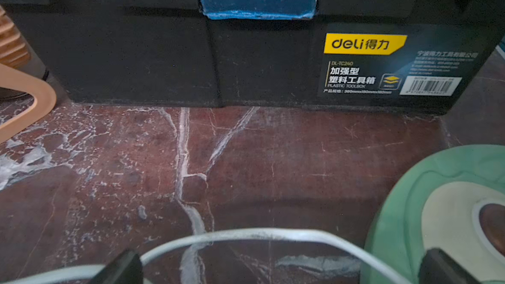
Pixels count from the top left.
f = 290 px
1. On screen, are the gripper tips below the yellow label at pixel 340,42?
Yes.
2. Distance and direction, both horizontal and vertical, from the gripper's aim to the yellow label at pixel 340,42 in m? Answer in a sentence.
To aim the arm at the yellow label at pixel 340,42, jog it 0.039 meters to the right and 0.033 meters up.
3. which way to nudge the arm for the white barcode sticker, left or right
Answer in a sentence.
From the hand's current position, the white barcode sticker is to the right.
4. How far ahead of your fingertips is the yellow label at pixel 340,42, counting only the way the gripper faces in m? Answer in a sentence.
The fingertips would draw level with the yellow label at pixel 340,42 after a forward move of 0.129 meters.
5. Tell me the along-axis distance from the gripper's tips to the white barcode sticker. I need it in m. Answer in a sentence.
The fingertips would draw level with the white barcode sticker after a forward move of 0.144 meters.
